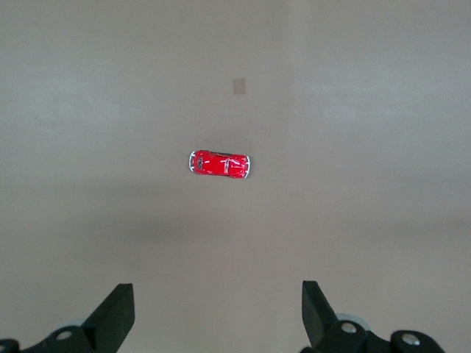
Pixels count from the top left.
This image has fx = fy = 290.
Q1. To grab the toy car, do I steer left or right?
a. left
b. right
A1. a

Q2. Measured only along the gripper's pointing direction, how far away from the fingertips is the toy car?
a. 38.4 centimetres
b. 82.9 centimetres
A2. a

